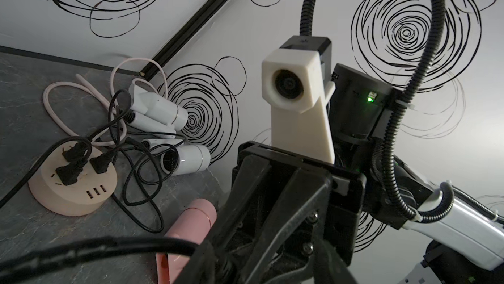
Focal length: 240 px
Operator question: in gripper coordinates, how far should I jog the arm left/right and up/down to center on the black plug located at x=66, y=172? Left: 28.1cm, down: 14.0cm
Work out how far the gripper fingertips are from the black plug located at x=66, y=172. 37.6cm
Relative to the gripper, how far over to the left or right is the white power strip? Left: 26.4cm
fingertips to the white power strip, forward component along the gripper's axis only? 18.9cm
